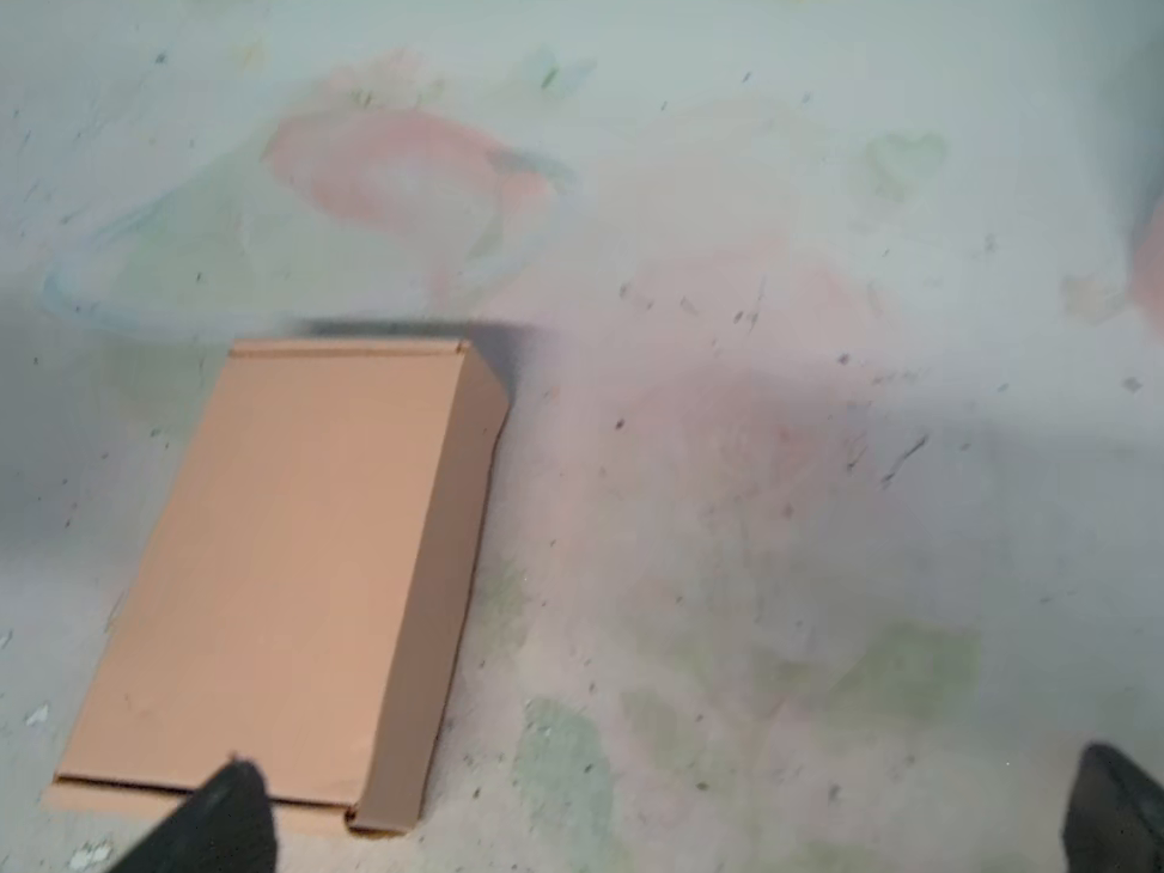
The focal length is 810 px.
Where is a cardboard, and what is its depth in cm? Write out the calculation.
Pixel: (297, 602)
Edge pixels: (147, 547), (463, 619)
Apparent size = √((463 − 147)² + (619 − 547)²) = 324 px
Actual size ≈ 11.3 cm
Distance from the camera = focal length × actual size ÷ apparent size = 810 × 11.3 ÷ 324 = 28.2 cm
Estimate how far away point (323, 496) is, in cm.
28.5
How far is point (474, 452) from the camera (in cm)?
31.3
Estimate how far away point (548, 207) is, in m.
0.403
